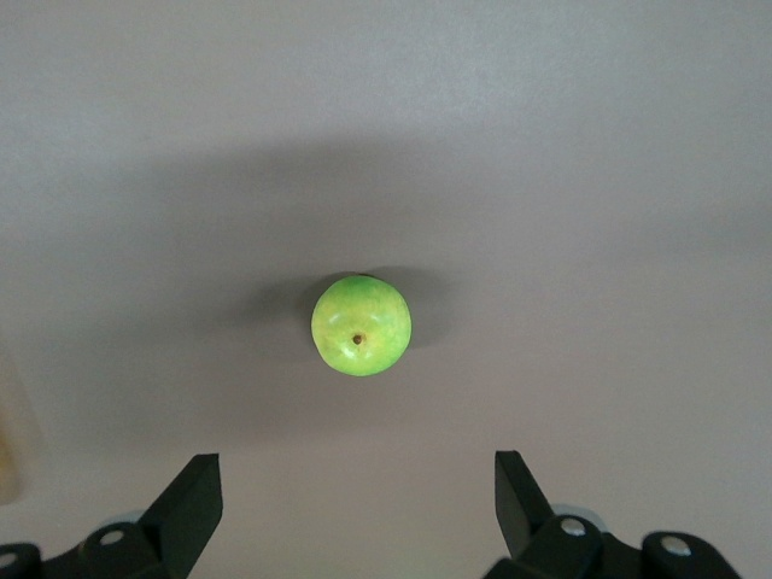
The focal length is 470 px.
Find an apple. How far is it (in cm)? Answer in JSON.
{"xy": [361, 325], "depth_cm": 36.4}
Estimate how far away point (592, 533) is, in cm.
10.1
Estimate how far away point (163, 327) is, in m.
0.433
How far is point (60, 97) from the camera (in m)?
0.363
